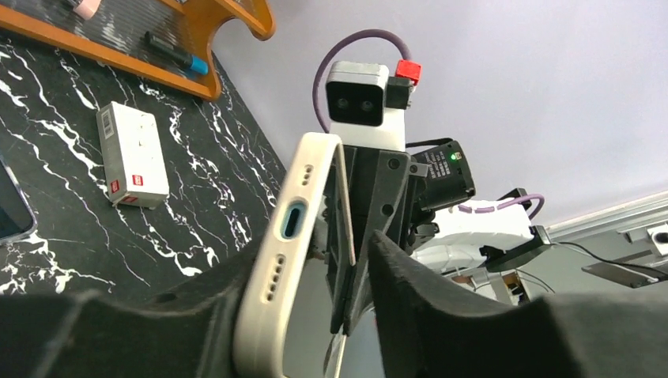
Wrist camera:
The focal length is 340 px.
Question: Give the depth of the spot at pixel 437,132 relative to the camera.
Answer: around 28.0 in

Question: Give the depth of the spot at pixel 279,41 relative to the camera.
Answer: around 27.1 in

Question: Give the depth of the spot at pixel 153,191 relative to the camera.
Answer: around 15.0 in

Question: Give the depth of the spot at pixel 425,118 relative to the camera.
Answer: around 27.7 in

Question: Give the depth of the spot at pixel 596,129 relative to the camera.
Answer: around 25.8 in

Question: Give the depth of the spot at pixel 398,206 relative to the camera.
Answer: around 9.5 in

